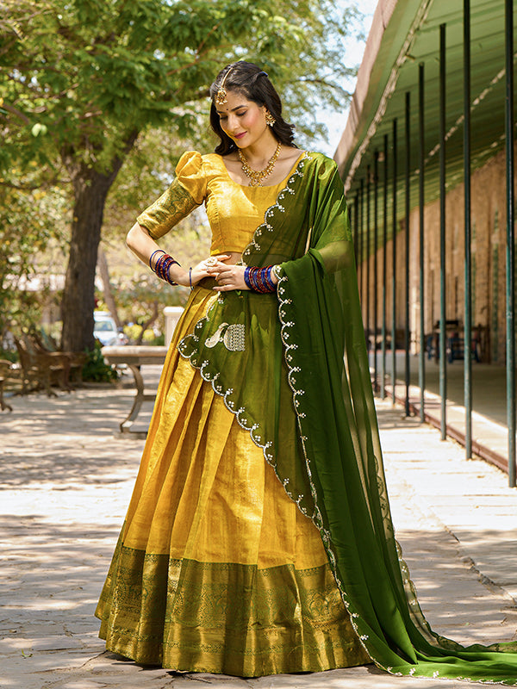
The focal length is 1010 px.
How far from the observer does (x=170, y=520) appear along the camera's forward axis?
3.07 metres

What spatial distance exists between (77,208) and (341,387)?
51.0 ft

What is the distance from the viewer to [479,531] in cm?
519

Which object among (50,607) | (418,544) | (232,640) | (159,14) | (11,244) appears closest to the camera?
(232,640)

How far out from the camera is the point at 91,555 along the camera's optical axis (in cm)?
482

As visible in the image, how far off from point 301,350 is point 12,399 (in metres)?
13.5

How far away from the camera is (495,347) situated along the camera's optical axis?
20.5 meters

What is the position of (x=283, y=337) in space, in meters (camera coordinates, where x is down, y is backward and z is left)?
(-0.02, -3.14, -0.08)

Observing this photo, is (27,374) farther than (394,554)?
Yes

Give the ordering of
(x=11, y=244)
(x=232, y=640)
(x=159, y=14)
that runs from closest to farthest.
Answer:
(x=232, y=640)
(x=159, y=14)
(x=11, y=244)

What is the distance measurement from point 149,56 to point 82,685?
9.94 meters

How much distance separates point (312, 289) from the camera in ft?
10.3

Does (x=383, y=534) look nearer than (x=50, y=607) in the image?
Yes

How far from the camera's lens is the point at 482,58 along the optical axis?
10.4 metres

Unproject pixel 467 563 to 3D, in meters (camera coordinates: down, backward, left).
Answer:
(0.99, -4.55, -0.94)

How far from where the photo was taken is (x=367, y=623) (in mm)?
3004

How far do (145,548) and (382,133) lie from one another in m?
10.7

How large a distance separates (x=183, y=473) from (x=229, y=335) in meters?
0.45

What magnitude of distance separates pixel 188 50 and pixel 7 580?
9963 mm

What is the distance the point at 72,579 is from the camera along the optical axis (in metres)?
4.34

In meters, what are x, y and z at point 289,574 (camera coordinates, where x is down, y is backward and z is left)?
(0.68, -2.98, -0.09)

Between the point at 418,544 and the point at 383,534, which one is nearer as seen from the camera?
the point at 383,534

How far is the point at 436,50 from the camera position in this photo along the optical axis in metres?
9.20
